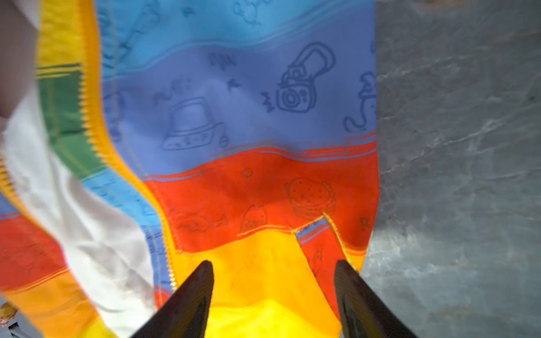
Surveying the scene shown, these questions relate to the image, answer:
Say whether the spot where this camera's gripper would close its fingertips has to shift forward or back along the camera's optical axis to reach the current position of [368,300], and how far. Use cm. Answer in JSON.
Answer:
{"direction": "back", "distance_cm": 3.1}

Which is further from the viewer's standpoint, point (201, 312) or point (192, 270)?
point (192, 270)

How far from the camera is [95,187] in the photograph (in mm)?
102

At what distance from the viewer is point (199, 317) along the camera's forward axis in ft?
0.267

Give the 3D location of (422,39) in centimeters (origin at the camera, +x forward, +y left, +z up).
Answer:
(8.5, -6.6, 5.2)

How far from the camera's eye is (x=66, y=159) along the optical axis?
0.092 m

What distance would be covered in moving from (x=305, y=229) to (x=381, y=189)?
0.048 metres

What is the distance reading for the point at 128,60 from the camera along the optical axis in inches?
3.45

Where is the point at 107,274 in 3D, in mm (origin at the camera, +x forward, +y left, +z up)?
(128, 112, -71)

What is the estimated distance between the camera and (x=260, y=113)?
8.9 centimetres

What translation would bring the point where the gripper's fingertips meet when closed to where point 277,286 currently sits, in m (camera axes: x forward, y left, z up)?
(0.032, -0.004, -0.026)

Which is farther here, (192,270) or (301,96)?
(192,270)

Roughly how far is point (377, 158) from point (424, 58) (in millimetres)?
46

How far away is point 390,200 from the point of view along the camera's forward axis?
0.104 meters

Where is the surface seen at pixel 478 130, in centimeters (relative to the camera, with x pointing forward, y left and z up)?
(8.5, -9.2, 1.4)

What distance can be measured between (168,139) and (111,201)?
6.0 centimetres

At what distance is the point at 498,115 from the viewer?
0.082 m

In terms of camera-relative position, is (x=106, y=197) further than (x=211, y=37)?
Yes

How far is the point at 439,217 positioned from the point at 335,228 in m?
0.052

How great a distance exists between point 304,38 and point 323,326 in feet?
0.506

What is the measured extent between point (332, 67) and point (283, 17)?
0.030m

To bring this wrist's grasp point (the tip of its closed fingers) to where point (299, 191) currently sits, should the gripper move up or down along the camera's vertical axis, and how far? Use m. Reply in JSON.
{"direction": "up", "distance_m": 0.035}

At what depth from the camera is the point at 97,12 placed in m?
0.088

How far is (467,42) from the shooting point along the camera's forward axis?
3.15 inches

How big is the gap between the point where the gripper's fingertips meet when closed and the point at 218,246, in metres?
0.042
